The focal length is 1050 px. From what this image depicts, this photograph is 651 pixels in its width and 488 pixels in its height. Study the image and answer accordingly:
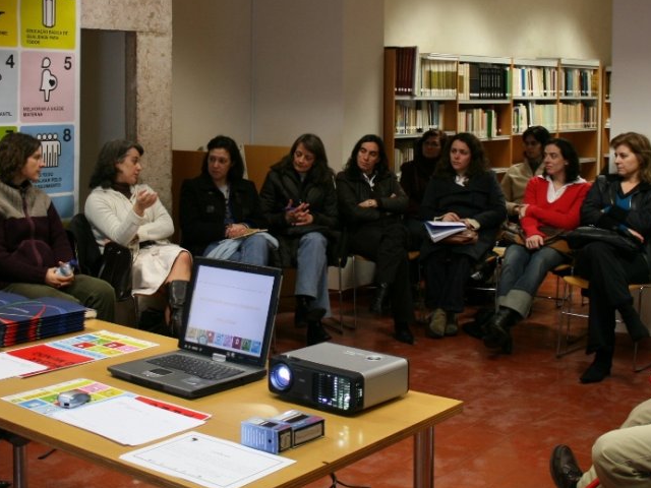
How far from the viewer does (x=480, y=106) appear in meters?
10.3

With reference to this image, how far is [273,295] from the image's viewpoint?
10.1ft

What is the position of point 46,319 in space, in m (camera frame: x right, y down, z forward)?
(-0.97, 0.26, 3.64)

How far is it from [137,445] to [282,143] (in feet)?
18.6

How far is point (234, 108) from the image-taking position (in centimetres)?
809

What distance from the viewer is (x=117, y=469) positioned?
2467 millimetres

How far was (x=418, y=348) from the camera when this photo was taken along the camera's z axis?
6.74 metres

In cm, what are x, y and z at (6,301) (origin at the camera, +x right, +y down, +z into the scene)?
(-117, 21, 385)

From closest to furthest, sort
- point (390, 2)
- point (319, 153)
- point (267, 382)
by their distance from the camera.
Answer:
point (267, 382)
point (319, 153)
point (390, 2)

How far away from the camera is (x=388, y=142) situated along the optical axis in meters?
8.33

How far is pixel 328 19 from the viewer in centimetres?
777

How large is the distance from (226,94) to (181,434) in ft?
18.4

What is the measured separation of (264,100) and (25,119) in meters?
2.67

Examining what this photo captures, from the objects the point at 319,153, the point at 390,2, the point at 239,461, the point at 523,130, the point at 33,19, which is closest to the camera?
the point at 239,461

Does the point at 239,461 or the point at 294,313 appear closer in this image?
the point at 239,461

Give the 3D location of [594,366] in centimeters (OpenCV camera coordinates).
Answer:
(155, 70, 609)

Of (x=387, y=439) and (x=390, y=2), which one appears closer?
(x=387, y=439)

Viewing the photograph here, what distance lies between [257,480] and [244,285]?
36.1 inches

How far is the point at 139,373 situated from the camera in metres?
3.09

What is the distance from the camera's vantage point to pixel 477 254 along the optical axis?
6.97m

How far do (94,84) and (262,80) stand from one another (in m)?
1.74

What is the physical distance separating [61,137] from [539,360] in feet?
10.4

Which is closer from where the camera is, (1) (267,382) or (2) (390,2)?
(1) (267,382)
